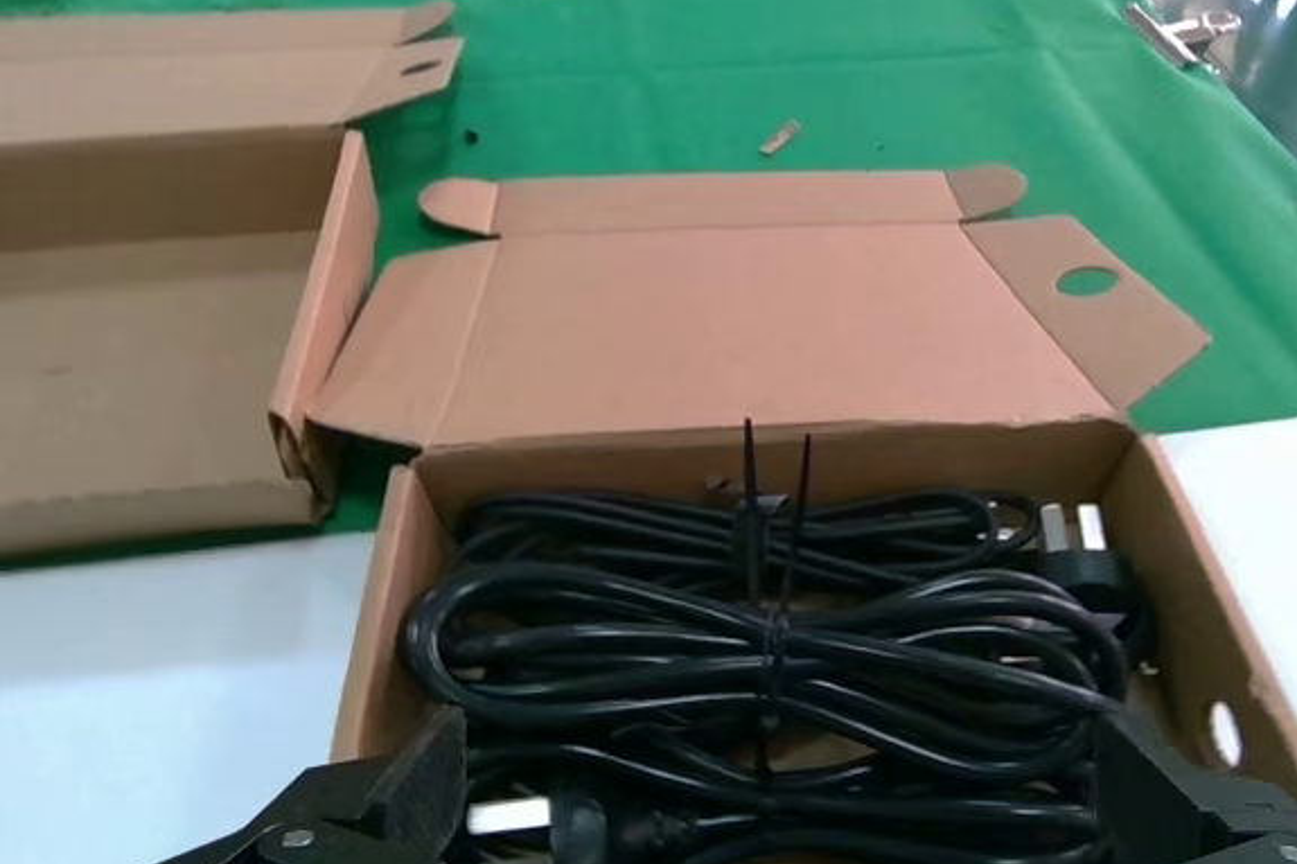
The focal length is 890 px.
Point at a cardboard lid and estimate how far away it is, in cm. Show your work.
Location: (774, 298)
Edge pixels: (360, 318), (1146, 285)
Span in pixels = √((1146 - 360)² + (318 - 285)²) = 787 px
Physical span ≈ 32.1 cm
Depth = focal length × physical span / span in pixels = 890 × 32.1 / 787 = 36.3 cm
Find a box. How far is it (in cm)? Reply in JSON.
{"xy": [188, 197], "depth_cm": 41.1}
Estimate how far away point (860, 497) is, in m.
0.302
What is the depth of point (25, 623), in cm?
28.9
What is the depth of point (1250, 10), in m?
2.393
